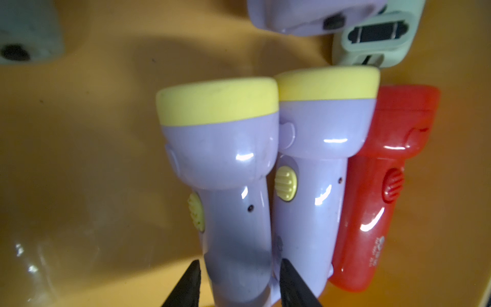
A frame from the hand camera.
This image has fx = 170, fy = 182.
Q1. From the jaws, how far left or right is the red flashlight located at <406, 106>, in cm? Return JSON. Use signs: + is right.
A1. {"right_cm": 7.7}

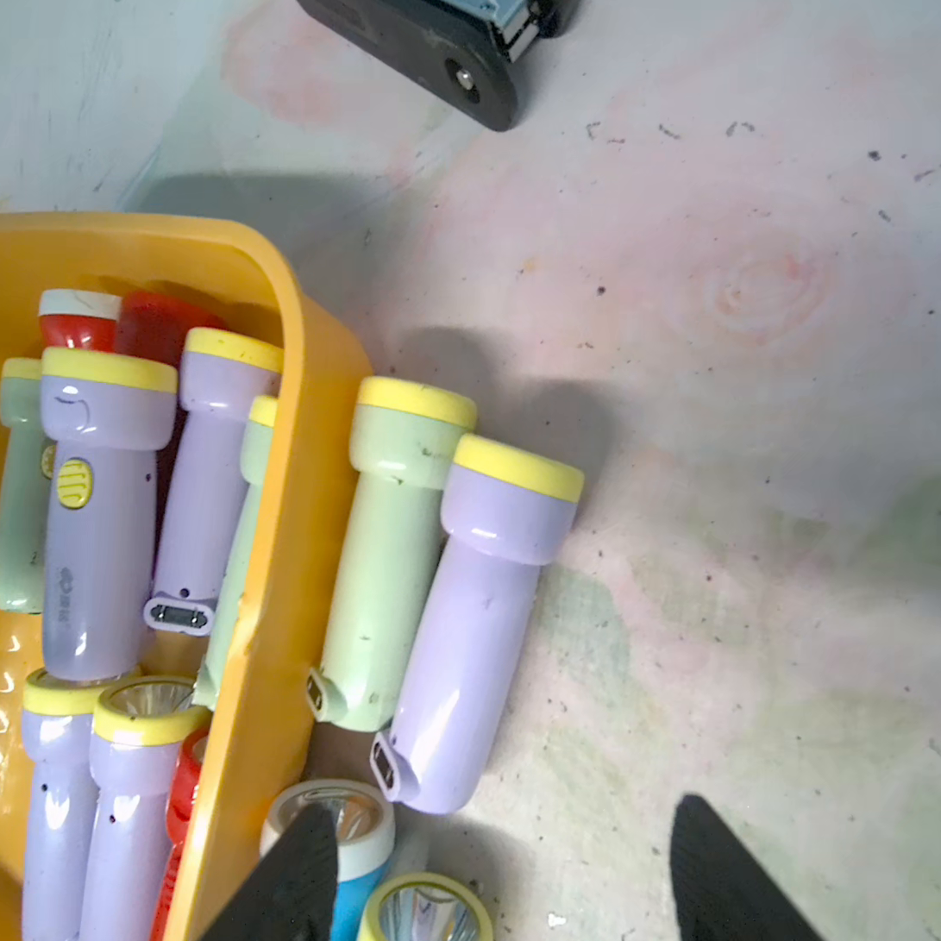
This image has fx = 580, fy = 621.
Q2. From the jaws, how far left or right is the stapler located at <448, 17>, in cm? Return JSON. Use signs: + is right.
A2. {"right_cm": -1.7}

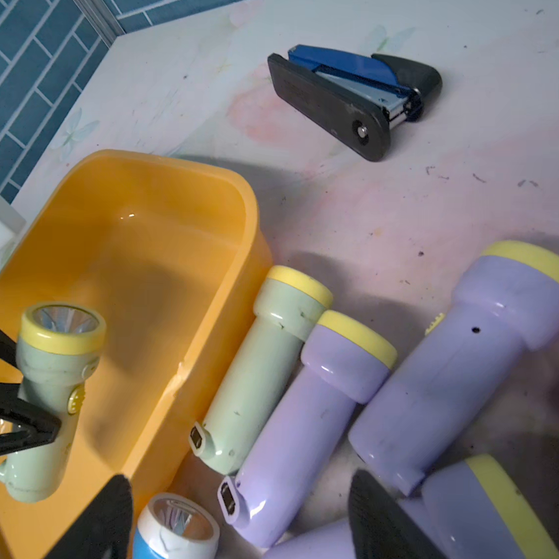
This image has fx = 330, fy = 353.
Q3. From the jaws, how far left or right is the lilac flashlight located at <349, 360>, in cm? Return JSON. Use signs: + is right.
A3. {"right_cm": 6.0}

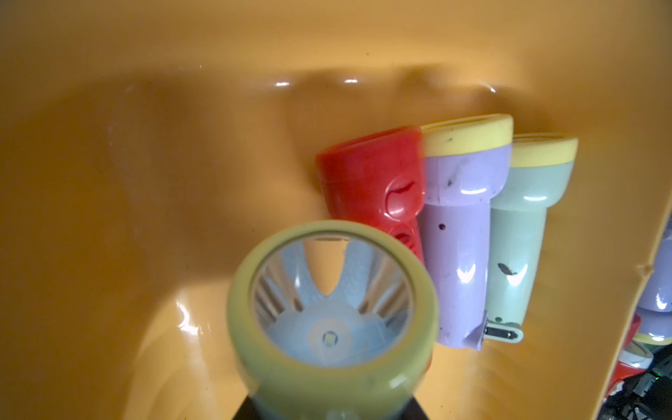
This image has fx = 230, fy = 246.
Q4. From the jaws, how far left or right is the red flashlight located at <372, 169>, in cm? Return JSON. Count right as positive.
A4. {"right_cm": 1.6}

